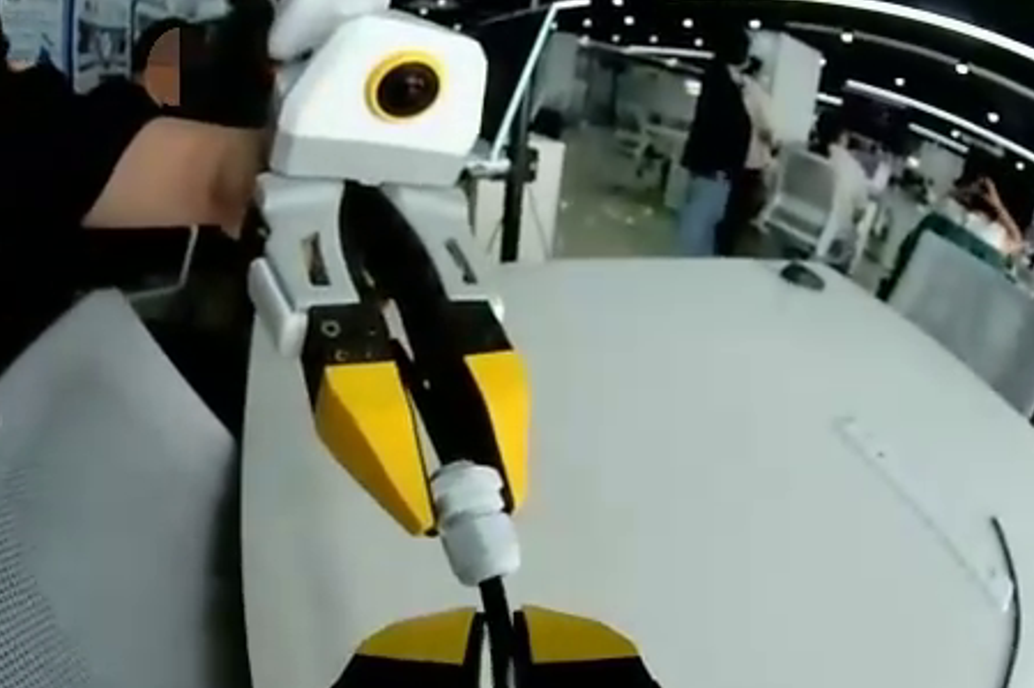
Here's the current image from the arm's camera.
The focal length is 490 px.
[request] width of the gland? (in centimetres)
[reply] 1.8 centimetres
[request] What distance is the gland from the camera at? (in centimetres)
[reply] 12.0 centimetres
